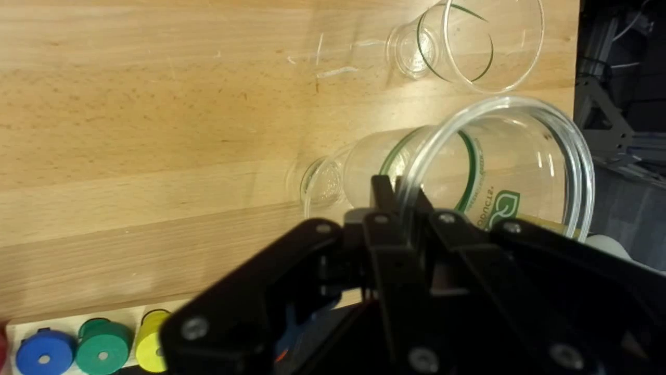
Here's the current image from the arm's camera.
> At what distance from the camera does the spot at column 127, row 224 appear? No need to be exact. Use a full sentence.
The spot at column 127, row 224 lies at roughly 312 mm from the camera.
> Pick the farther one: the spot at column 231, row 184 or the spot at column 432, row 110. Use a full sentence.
Between the spot at column 231, row 184 and the spot at column 432, row 110, the more distant from the lens is the spot at column 432, row 110.
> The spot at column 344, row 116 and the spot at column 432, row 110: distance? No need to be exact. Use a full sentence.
The estimated distance from the spot at column 432, row 110 to the spot at column 344, row 116 is 95 mm.
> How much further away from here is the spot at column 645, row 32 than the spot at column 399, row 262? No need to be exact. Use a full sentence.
The depth of the spot at column 645, row 32 exceeds that of the spot at column 399, row 262 by 1585 mm.
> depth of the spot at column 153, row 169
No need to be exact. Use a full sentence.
The spot at column 153, row 169 lies at roughly 313 mm from the camera.
